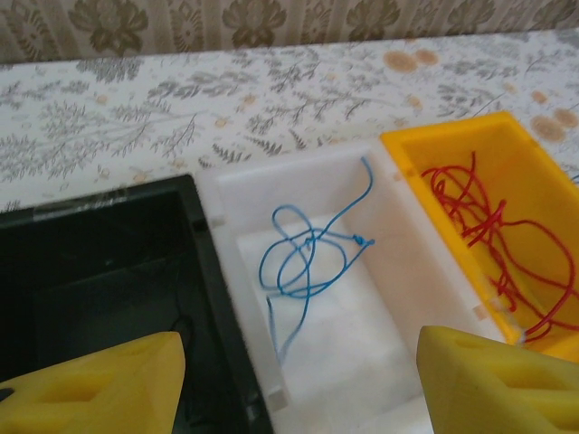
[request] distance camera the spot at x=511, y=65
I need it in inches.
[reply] about 17.5 inches
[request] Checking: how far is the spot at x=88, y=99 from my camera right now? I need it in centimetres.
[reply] about 31.1 centimetres
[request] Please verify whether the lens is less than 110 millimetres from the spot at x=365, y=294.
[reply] no
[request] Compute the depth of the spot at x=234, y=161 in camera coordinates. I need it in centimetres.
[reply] about 30.1 centimetres
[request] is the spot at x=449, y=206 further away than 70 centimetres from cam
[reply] no
